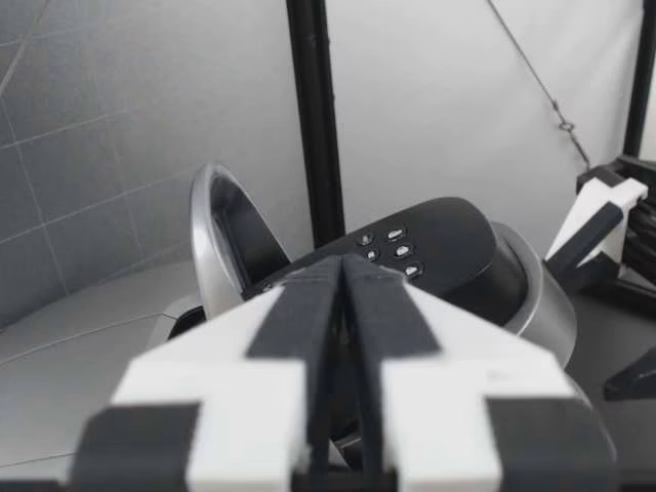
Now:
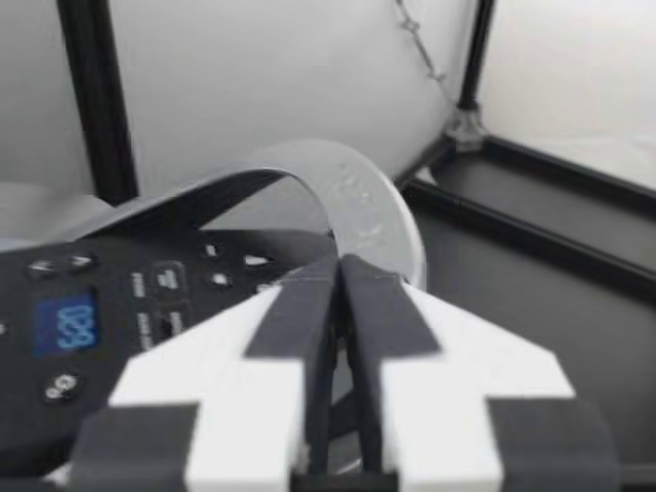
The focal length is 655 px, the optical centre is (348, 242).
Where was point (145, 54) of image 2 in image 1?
[356, 153]
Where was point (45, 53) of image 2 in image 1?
[291, 153]
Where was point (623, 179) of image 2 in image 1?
out of view
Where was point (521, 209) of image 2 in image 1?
out of view
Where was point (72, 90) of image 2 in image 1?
[305, 180]
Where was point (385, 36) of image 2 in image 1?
[544, 135]
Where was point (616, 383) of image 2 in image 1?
out of view
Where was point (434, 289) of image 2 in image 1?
[590, 362]
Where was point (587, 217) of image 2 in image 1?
out of view
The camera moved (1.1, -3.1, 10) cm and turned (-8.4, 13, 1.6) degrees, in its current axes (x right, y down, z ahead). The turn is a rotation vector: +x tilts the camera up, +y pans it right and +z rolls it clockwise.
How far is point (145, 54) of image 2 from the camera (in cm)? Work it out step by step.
Match in image 1: (356, 153)
Lens distortion: small
With the camera's turn undone = (356, 153) rotated by (8.4, -13, -1.6) degrees = (199, 51)
Shift in x = 199 − 145 = 54 px
Pixels from centre = 199 − 348 = -149 px
Depth = (focal length × move right − pixels from centre × move ahead) ÷ shift = (655 × 1.1 − (-149) × 10) ÷ 54 = (720.5 − (-1490)) ÷ 54 = 2210.5 ÷ 54 = 40.9 cm
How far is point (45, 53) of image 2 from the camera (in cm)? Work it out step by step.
Match in image 1: (291, 153)
Lens distortion: small
With the camera's turn undone = (291, 153) rotated by (8.4, -13, -1.6) degrees = (127, 49)
Shift in x = 127 − 45 = 82 px
Pixels from centre = 127 − 348 = -221 px
Depth = (focal length × move right − pixels from centre × move ahead) ÷ shift = (655 × 1.1 − (-221) × 10) ÷ 82 = (720.5 − (-2210)) ÷ 82 = 2930.5 ÷ 82 = 35.7 cm
